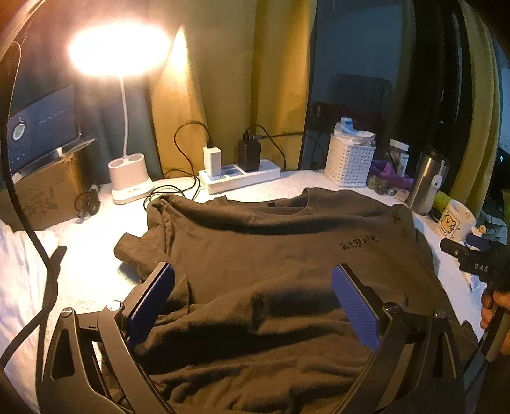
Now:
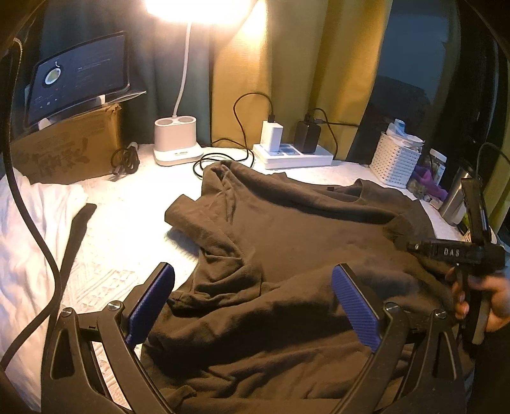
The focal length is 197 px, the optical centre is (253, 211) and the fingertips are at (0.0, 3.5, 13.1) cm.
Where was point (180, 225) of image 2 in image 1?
[125, 260]
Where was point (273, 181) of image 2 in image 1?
[206, 208]
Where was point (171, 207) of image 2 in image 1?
[117, 245]
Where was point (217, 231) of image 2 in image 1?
[152, 262]
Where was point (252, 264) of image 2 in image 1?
[180, 289]
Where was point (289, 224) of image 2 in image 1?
[224, 246]
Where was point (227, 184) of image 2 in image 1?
[166, 217]
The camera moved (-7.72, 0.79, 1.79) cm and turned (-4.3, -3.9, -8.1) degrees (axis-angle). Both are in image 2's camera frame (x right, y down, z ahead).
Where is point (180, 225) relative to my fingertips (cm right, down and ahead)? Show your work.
Same point in image 1: (125, 260)
Lens distortion: too large to triangulate
Depth ~ 20.8 cm
Right of the camera ~ -8.1 cm
Down from the camera ~ 1.6 cm
Offset = (right, down, depth) - fingertips = (-8.1, 1.6, 20.8) - (0.0, 3.5, 13.1) = (-8.1, -1.9, 7.7) cm
Would closing now pinch that exact spot? no
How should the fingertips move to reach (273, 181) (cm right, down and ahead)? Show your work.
Same point in image 1: (206, 208)
Lens distortion: small
Without the rotation = (206, 208) rotated by (4.3, 3.9, 8.1) degrees = (222, 188)
Shift in x = 222 - 273 = -51 px
Pixels from centre = 222 - 253 = -31 px
Depth = (focal length * move right - pixels from centre * move ahead) / shift = (197 * (-7.72) - (-31) * 1.79) / (-51) = (-1520.84 - (-55.49)) / (-51) = -1465.35 / (-51) = 28.7 cm
Right of the camera = (x - centre x) * depth / focal length = (273 - 253) * 28.7 / 197 = 2.9 cm
Down from the camera = (y - centre y) * depth / focal length = (181 - 211) * 28.7 / 197 = -4.4 cm
Offset = (right, down, depth) - fingertips = (2.9, -4.4, 28.7) - (0.0, 3.5, 13.1) = (2.9, -7.9, 15.6) cm
Would closing now pinch that exact spot? no
